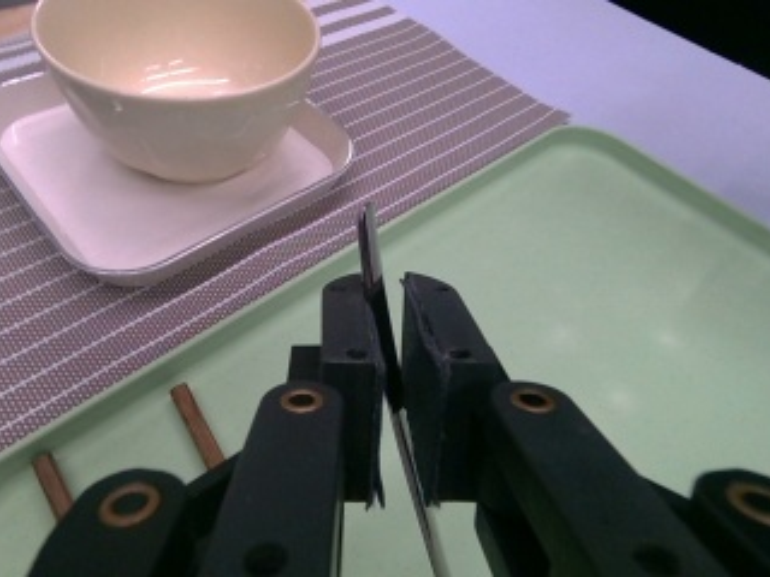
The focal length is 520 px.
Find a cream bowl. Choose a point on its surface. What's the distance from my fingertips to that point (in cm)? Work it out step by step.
Where the fingertips would meet: at (375, 322), depth ~ 11.4 cm
Cream bowl: at (181, 73), depth ~ 27.9 cm
Ahead = object depth - fingertip depth = 27.9 - 11.4 = 16.5 cm
Right of the fingertips ~ -9.0 cm
Down from the fingertips ~ -12.3 cm
Straight-line distance = sqrt(ahead**2 + right**2 + down**2) = sqrt(16.5**2 + (-9.0)**2 + (-12.3)**2) = 22.5 cm
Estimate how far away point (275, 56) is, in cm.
27.1
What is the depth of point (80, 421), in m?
0.174
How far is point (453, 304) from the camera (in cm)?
9.3
